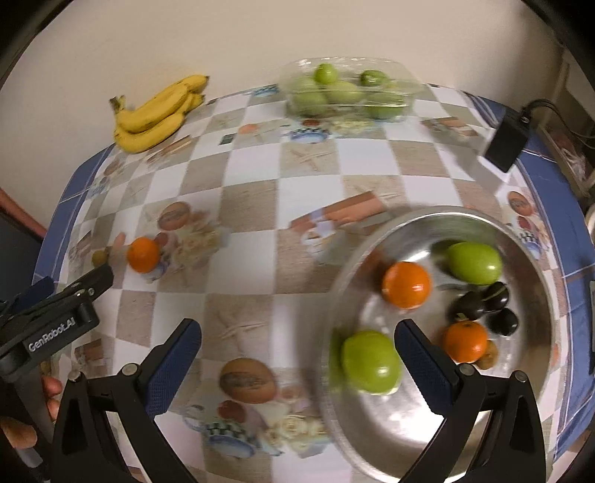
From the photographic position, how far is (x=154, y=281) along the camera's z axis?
0.217 metres

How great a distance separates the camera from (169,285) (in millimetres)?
211

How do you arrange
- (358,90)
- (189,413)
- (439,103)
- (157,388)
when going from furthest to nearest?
(439,103) → (358,90) → (189,413) → (157,388)

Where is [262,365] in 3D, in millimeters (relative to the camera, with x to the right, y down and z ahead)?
(-28, 90, 169)

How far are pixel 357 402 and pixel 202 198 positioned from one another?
0.844ft

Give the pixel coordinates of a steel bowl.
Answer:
(524, 282)

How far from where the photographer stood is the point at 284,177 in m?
0.235

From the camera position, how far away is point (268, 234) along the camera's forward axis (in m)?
0.213

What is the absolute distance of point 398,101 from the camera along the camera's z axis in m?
0.220

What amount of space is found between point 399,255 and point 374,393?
11.0 centimetres

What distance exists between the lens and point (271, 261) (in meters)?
0.203

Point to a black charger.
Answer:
[508,139]

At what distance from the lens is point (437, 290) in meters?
0.168

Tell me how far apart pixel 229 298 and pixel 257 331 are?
0.133 ft

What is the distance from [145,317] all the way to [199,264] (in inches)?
3.46

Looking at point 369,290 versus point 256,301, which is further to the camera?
point 256,301

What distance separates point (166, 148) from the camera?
0.313 metres

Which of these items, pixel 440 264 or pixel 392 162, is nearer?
pixel 440 264

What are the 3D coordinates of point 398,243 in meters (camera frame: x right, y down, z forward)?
(0.082, -0.010, 0.169)
